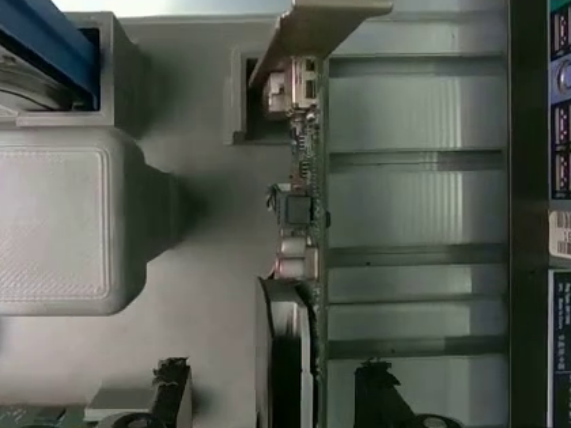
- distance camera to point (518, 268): 21.9 cm.
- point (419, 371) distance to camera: 23.1 cm.
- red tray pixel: Not in view.
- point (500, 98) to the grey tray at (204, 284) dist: 14.4 cm.
